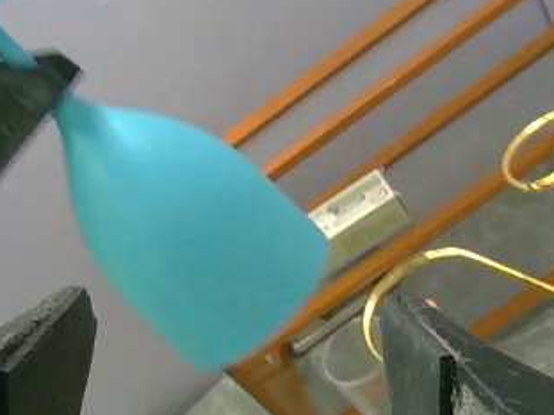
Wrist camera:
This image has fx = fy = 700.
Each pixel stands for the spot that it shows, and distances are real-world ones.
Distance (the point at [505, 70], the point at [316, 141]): 0.25m
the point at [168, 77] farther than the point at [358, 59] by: 0.16m
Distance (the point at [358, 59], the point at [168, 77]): 0.24m
